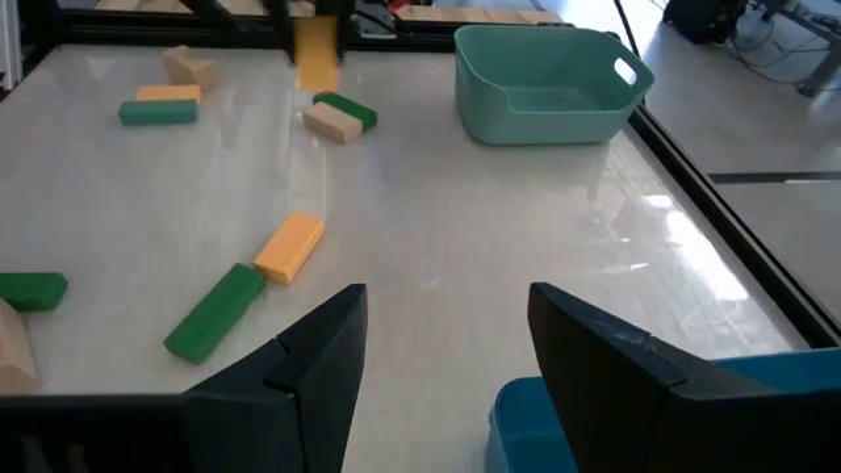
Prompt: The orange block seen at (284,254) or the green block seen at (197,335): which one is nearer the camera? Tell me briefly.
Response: Pretty sure it's the green block.

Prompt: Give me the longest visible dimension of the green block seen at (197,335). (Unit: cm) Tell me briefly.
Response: That's around 7.4 cm.

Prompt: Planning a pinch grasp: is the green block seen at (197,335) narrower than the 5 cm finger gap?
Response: Yes.

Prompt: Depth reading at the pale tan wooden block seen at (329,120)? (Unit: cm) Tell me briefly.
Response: 45.5 cm or so.

